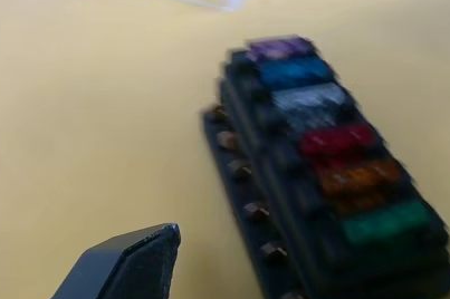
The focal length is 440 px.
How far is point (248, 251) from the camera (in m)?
0.13
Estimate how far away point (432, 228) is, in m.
0.11
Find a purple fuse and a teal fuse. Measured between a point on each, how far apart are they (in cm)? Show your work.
Purple fuse: at (278, 47), depth ≈ 15.5 cm
Teal fuse: at (382, 224), depth ≈ 10.6 cm
Offset across the image ≈ 6.5 cm
Depth offset = 15.5 - 10.6 = 4.9 cm
Distance = √(offset across the image² + depth offset²) = √(6.5² + 4.9²) = 8.1 cm
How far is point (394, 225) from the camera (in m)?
0.11
